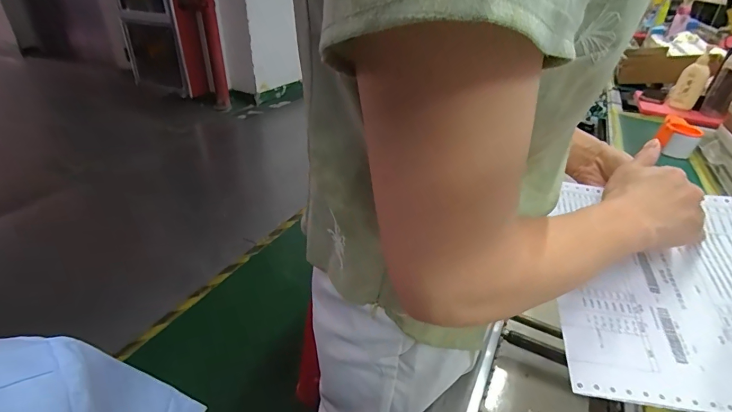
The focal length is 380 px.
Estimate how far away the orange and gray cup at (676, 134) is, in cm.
97.2
